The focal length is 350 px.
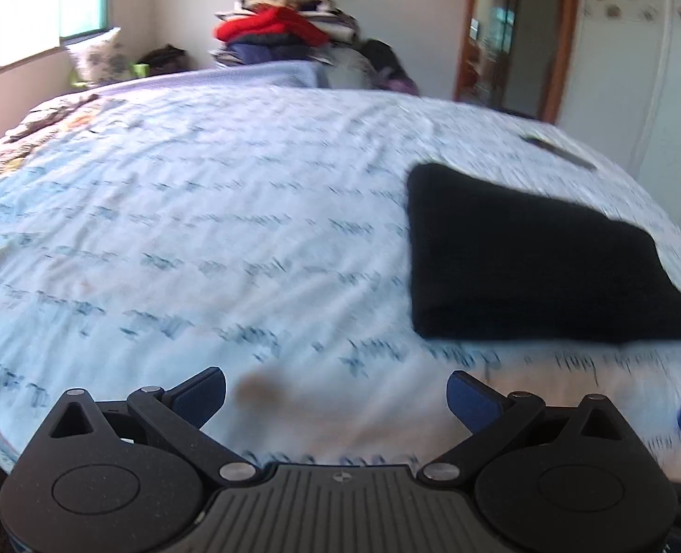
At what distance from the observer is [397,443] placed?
141 mm

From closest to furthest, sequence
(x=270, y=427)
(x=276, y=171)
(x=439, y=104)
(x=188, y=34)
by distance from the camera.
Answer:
(x=270, y=427) < (x=276, y=171) < (x=439, y=104) < (x=188, y=34)

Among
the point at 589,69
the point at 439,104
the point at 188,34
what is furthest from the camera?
the point at 188,34

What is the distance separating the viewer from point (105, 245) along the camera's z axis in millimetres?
247

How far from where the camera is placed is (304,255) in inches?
9.56

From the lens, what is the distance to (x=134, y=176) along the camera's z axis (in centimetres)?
35.7

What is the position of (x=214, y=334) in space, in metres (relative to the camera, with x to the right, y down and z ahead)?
(-0.068, 0.031, 0.177)

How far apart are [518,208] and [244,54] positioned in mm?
2096

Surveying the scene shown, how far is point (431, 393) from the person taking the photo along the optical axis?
0.532ft

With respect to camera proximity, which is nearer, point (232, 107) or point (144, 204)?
point (144, 204)

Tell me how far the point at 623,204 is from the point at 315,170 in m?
0.458

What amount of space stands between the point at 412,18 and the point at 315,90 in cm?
209.8

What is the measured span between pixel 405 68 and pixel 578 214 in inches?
103.66

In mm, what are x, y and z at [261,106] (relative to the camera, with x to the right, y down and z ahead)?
(-158, -339, 623)

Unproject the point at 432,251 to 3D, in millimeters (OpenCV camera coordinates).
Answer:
(61, -17, 225)

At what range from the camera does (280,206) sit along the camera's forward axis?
299 millimetres

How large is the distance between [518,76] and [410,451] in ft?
15.410

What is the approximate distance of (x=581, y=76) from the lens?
1.132 m

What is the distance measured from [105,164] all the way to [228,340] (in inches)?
15.73

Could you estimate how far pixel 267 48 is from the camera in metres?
1.734

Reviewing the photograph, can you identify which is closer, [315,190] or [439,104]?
[315,190]

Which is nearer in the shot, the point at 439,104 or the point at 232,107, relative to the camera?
the point at 232,107

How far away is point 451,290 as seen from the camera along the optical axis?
0.189 meters
